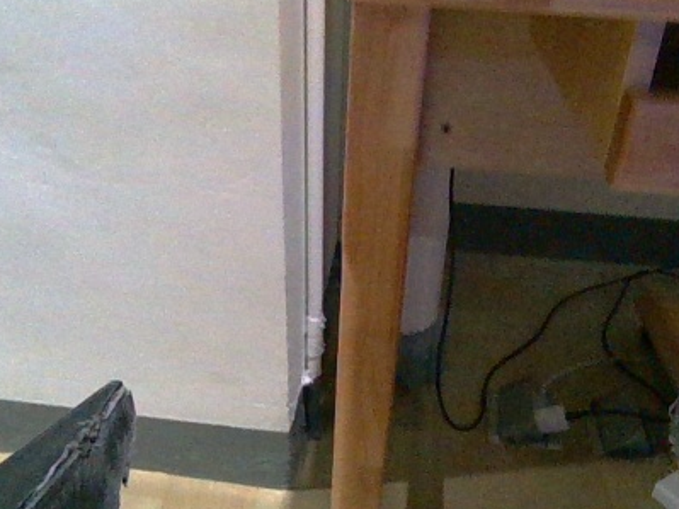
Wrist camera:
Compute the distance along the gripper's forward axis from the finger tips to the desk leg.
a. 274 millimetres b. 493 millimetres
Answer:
a.
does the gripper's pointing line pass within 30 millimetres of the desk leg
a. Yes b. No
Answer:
a.
